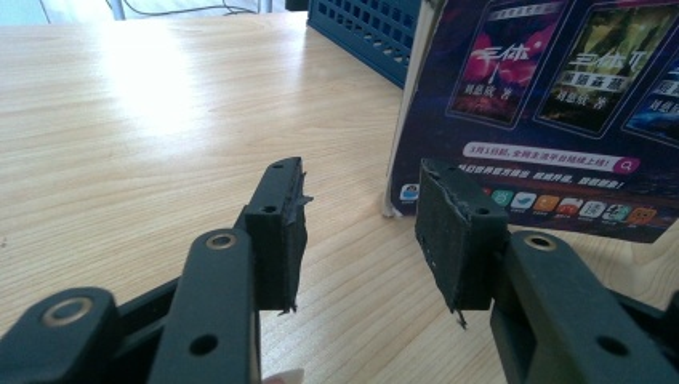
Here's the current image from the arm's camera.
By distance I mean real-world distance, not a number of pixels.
* **point (197,168) / point (340,367) distance:** 16 centimeters.
* **lens-to-point (359,103) distance:** 34 centimeters.
* **range to point (357,141):** 30 centimeters.
